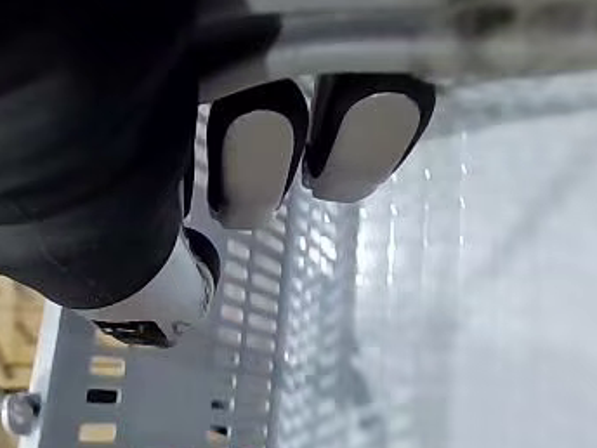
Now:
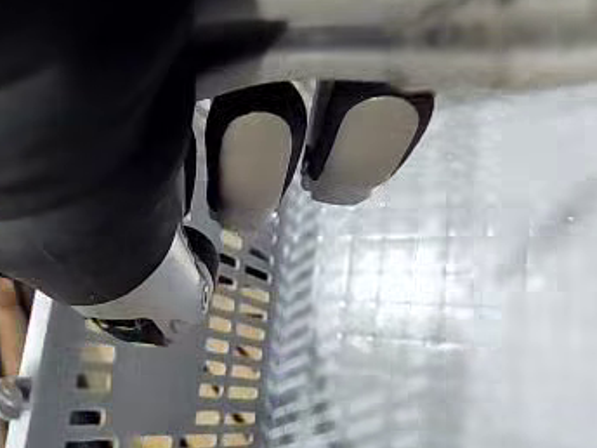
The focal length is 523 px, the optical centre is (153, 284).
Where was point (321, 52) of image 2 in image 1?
on the gripper
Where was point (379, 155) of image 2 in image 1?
on the gripper
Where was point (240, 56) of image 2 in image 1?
on the gripper
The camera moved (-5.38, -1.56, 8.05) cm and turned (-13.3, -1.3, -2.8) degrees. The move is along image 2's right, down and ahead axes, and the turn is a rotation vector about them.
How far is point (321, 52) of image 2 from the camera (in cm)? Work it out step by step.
In image 1: it moves with the camera, so can't triangulate
Depth by eye ≈ 6.3 cm
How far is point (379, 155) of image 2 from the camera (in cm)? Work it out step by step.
In image 1: it moves with the camera, so can't triangulate
Depth by eye ≈ 9.7 cm
